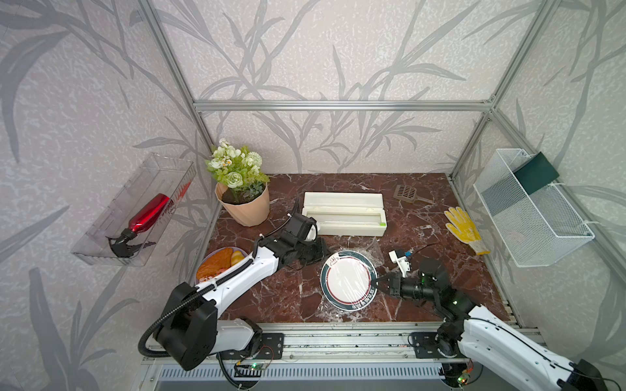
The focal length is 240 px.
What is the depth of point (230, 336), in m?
0.552
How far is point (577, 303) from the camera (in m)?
0.660
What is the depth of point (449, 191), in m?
1.172
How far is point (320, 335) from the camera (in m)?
0.782
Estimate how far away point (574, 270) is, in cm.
66.7
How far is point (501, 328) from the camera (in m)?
0.523
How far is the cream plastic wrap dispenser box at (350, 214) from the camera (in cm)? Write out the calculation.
Real size ≈ 30.8 cm
Endpoints: (312, 214), (387, 214)
Apparent size = 387 − 312 = 75 px
Distance = focal length × real size / apparent size = 240 × 30.8 / 75 = 98.6 cm
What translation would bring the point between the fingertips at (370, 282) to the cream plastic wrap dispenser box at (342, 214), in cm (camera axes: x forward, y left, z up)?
21.8, 7.6, 19.8
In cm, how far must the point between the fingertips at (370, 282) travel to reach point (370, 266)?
4.9
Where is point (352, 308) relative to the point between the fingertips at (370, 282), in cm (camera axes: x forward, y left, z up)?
-4.0, 6.1, -6.2
